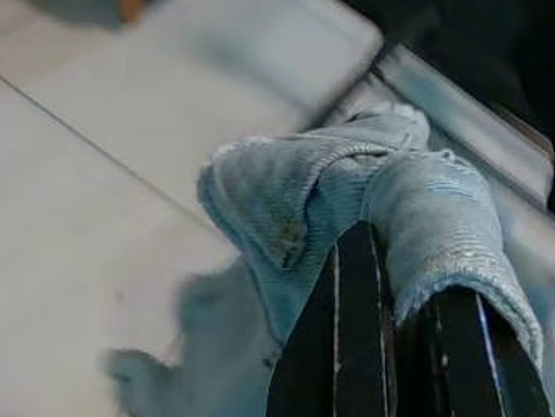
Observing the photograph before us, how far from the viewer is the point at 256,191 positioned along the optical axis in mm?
141

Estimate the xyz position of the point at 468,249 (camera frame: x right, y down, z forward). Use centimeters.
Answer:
(2.4, 0.5, 8.1)

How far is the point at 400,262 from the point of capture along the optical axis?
0.084 m

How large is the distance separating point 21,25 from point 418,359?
109.0 centimetres

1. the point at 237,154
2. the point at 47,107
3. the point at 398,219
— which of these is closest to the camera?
the point at 398,219

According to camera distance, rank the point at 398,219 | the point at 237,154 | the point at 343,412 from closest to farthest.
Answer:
the point at 343,412 → the point at 398,219 → the point at 237,154

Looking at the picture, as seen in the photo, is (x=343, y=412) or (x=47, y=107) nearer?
(x=343, y=412)

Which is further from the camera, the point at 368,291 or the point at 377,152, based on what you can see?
the point at 377,152

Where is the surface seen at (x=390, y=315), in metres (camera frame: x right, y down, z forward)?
(0.013, 0.013, 0.077)

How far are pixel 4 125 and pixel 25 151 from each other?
5.0 cm

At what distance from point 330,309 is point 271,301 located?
6.0 cm

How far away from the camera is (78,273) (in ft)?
2.903

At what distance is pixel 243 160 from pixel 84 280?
2.564ft

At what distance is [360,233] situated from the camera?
0.308ft

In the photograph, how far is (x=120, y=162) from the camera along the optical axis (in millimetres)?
971

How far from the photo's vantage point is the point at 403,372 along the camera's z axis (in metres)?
0.075

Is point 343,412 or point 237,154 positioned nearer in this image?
point 343,412

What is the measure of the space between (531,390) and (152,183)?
0.925 meters

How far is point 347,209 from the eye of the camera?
0.123 meters

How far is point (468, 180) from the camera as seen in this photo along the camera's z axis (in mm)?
110

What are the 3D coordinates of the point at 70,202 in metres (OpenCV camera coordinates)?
(-0.276, -0.009, 0.923)

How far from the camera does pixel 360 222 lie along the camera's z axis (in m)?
0.098
